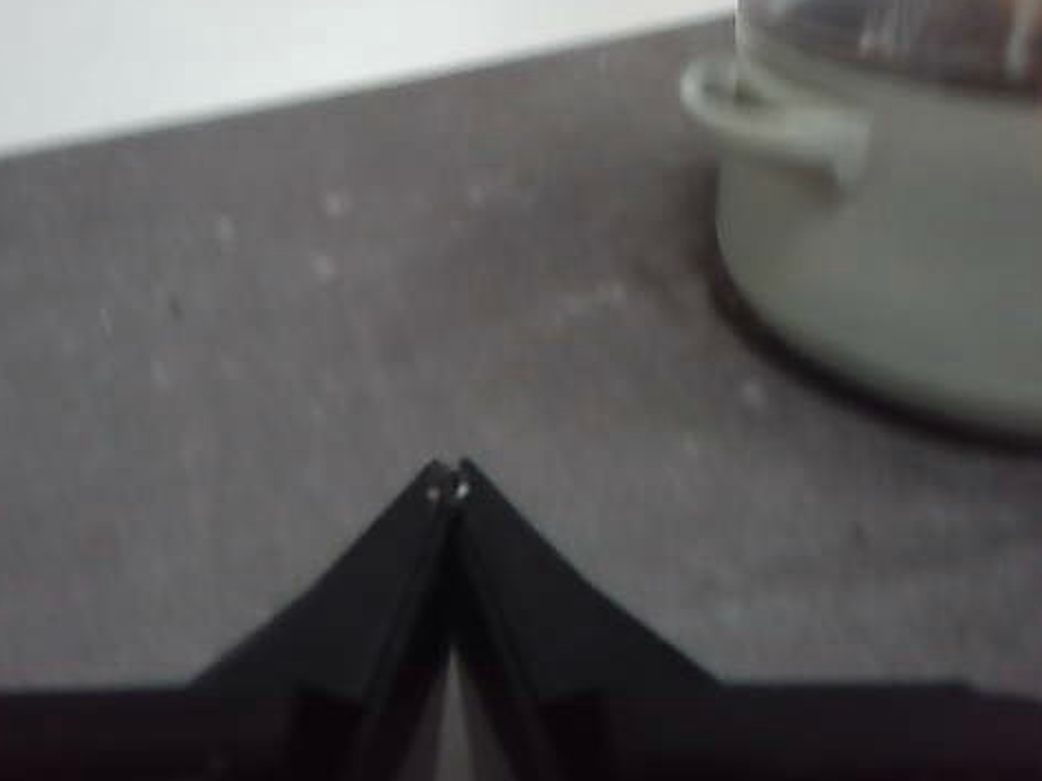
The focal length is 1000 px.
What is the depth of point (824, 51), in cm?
31.9
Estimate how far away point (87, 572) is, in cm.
34.8
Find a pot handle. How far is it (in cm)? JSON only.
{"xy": [809, 137], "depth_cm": 31.1}
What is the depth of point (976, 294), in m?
0.31
